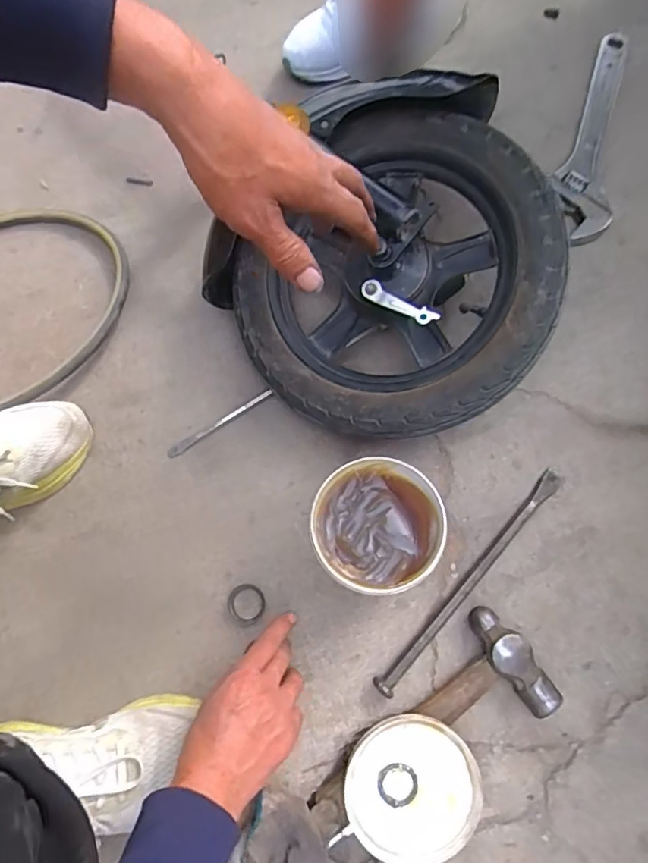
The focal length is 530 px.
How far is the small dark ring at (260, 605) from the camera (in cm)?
56.6
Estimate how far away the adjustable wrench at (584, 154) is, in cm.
73.9
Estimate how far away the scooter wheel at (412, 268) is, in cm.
57.4
